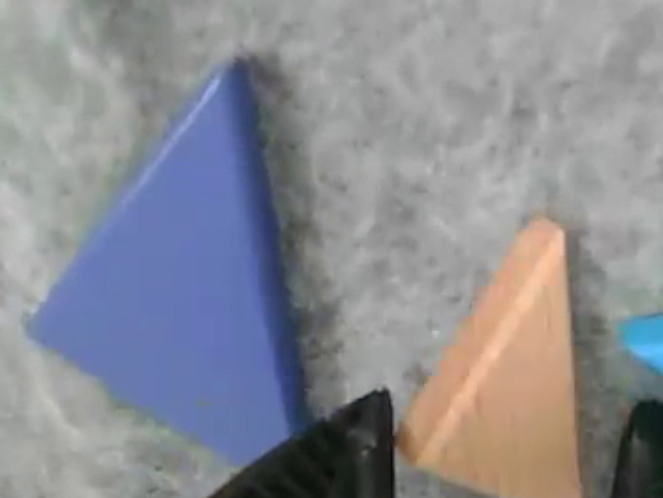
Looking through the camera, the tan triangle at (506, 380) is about four inches away.
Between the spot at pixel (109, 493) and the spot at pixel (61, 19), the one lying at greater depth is the spot at pixel (109, 493).
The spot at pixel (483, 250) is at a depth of four inches.
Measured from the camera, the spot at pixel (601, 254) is four inches away.
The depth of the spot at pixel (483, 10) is four inches.
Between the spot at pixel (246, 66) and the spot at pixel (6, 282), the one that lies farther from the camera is the spot at pixel (6, 282).
